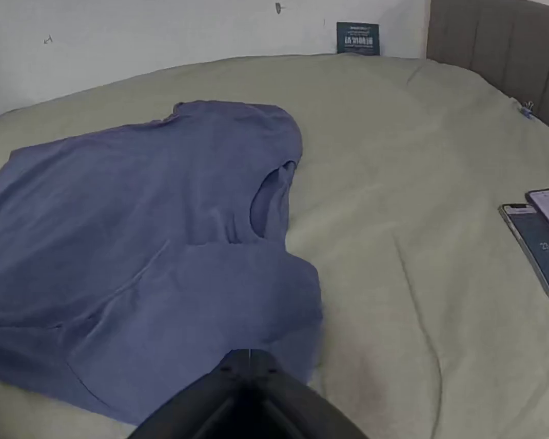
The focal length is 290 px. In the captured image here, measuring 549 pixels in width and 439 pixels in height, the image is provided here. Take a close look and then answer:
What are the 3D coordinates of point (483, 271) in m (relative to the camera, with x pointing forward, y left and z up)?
(0.249, -0.215, -0.051)

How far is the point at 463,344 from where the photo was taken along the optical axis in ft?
0.652

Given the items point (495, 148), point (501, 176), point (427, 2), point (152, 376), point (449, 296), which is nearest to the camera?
point (152, 376)

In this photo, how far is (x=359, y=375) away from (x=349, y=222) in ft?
0.526

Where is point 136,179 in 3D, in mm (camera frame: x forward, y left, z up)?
(362, 186, 56)

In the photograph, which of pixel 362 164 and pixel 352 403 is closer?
pixel 352 403

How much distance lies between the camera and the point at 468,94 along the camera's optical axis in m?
0.560

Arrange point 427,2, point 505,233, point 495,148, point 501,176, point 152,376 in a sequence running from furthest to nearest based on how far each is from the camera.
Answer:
point 427,2 > point 495,148 > point 501,176 > point 505,233 > point 152,376

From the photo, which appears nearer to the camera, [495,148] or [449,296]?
[449,296]

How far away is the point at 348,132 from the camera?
0.447 metres

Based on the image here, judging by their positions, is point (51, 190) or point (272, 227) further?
point (51, 190)

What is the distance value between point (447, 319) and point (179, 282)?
23.2cm

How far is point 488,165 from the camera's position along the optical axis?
0.369 metres

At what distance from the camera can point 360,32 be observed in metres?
0.981

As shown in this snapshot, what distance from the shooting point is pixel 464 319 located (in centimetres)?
21.5

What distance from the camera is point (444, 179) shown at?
35.1 cm

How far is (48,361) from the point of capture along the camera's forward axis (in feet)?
0.561

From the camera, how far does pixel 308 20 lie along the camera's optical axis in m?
0.948

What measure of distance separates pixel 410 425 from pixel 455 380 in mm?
52

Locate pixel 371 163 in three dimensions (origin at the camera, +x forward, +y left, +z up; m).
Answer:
(0.381, -0.132, 0.076)

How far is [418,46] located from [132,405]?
138.9 cm

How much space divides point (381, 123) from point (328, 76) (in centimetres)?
32.1

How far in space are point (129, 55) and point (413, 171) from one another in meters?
1.142
